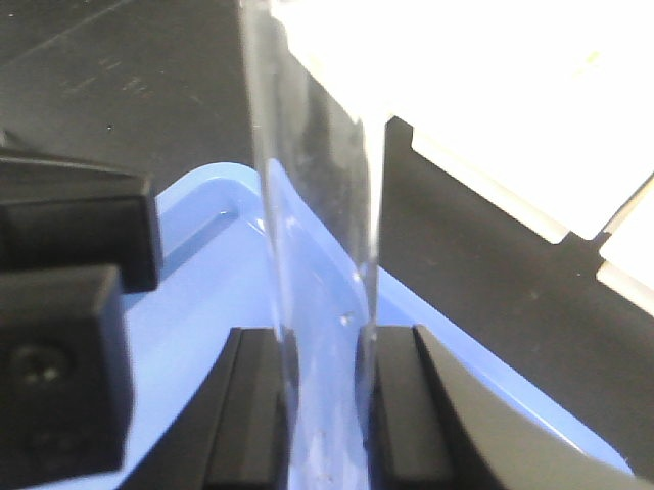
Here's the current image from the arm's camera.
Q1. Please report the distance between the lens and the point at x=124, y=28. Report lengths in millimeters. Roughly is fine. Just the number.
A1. 494

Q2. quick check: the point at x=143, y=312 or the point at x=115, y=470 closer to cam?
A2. point at x=115, y=470

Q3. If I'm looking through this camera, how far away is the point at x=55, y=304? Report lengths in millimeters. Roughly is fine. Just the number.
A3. 64

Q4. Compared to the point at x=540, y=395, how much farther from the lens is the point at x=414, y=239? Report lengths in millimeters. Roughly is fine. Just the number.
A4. 75

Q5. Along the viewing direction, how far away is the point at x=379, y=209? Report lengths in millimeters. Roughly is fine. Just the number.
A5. 366

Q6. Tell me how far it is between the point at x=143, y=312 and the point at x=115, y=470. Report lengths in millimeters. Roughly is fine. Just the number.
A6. 275

